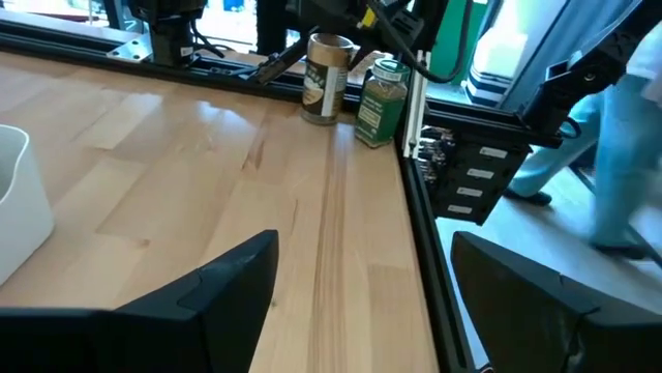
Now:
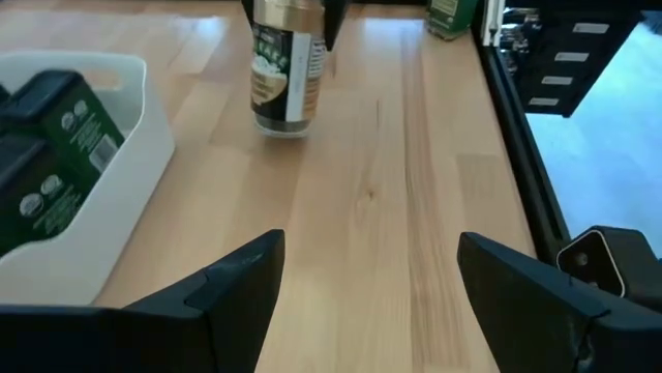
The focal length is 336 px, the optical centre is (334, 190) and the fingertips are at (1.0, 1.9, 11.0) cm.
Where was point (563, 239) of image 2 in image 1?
[467, 368]
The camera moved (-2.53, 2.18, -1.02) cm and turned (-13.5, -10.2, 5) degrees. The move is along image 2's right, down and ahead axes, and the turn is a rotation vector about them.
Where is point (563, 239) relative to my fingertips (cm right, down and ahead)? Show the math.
Same point in image 1: (467, 368)
Lens distortion: small
Without the rotation = (467, 368) rotated by (13.5, 10.2, -5) degrees = (538, 273)
Shift in y = 273 − 239 = 34 px
Pixels from centre = 273 − 190 = 83 px
Depth = (focal length × move down − pixels from centre × move ahead) / shift = (336 × 2.18 − 83 × (-1.02)) / 34 = (732.48 − (-84.66)) / 34 = 817.14 / 34 = 24.0 cm
Right of the camera ≈ 16.6 cm
Down from the camera ≈ 3.6 cm
From the fingertips = (right, down, depth) − fingertips = (16.6, 3.6, 24.0) − (1.0, 1.9, 11.0) = (15.6, 1.7, 13.0) cm
Between the fingers? no
